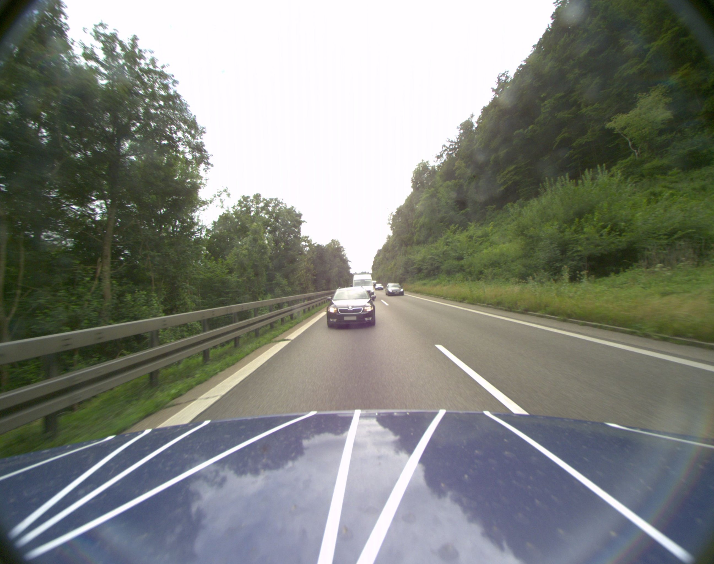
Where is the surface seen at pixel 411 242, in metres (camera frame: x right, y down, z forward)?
(13.95, -10.93, 65.33)

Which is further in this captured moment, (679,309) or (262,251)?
(262,251)

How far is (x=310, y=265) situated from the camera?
1516 inches

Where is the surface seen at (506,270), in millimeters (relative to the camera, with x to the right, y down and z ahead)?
(12560, -1206, 21314)

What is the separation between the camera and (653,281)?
9.32 meters

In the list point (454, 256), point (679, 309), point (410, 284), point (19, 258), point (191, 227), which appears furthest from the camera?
point (410, 284)

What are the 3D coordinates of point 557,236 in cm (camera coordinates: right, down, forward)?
(1289, -315, 1620)

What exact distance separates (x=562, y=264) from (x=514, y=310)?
7.29 meters

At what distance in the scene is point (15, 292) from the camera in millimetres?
7802

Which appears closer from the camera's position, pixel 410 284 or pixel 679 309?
pixel 679 309

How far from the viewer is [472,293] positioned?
58.4 feet

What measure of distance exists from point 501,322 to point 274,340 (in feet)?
27.6

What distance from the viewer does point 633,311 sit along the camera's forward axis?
7964 millimetres

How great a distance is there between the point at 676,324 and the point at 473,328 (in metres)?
4.52

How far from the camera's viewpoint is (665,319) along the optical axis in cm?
624

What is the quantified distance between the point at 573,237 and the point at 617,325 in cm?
1192

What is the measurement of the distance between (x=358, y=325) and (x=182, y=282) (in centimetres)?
803

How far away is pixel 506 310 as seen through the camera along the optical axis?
39.5ft

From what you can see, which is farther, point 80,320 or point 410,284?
point 410,284

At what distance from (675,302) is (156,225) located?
17822 mm

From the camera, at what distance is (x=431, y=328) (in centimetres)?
922

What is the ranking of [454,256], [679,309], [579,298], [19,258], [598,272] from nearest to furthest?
[679,309] → [19,258] → [579,298] → [598,272] → [454,256]

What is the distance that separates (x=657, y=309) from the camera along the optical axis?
666 centimetres
